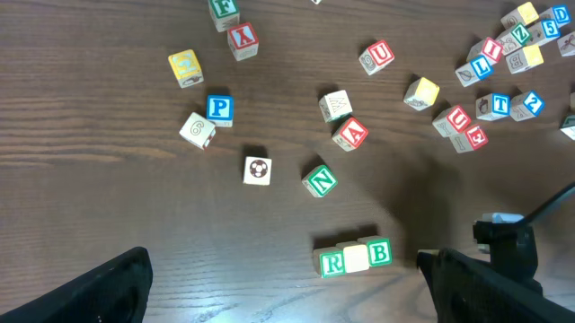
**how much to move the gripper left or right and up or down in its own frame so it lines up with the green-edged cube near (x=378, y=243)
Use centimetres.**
right: 10.9, then down: 17.5

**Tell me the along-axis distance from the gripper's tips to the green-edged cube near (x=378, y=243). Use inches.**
8.1

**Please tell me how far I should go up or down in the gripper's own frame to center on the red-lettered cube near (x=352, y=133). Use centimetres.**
down: 5.7

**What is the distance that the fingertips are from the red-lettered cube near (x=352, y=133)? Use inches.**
11.5

